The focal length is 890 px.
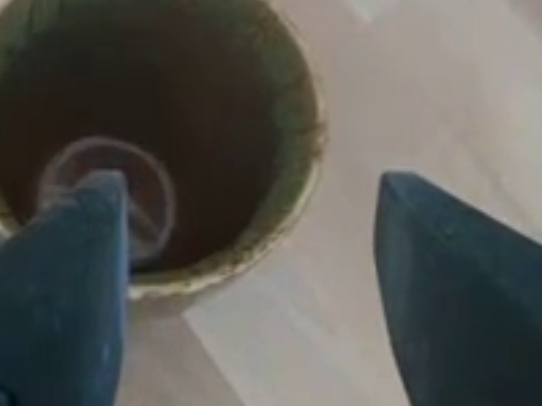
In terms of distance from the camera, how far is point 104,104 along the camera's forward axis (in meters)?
0.30

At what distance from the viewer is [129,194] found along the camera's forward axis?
0.33 m

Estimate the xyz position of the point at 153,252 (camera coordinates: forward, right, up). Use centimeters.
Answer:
(32.6, -4.4, -1.7)

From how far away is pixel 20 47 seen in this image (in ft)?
0.80

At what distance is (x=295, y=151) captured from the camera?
248 millimetres

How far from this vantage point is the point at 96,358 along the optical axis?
94 mm

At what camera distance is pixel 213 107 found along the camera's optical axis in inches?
11.38

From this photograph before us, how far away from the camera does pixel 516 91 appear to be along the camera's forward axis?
40.1 cm

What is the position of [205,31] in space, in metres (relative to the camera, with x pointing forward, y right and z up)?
(0.264, -0.020, 0.052)

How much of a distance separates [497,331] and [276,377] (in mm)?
262

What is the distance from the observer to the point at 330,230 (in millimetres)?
359

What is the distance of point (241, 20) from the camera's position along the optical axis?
10.08 inches

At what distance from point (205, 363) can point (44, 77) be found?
4.91 inches

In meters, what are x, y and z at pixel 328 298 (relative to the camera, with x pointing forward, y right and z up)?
(0.352, 0.020, -0.035)
